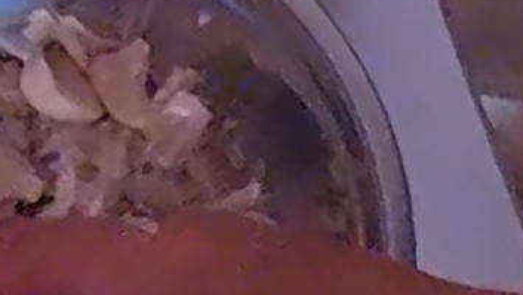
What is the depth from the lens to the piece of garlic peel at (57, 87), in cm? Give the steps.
Edge pixels: (42, 48), (98, 119)
Physical size parallel to the image plane ≈ 3.0 cm
Size in the image = √((98 − 42)² + (119 − 48)²) = 90 px
Focal length ≈ 980 px
Distance from the camera = focal length × physical size ÷ size in the image = 980 × 3.0 ÷ 90 = 32.7 cm
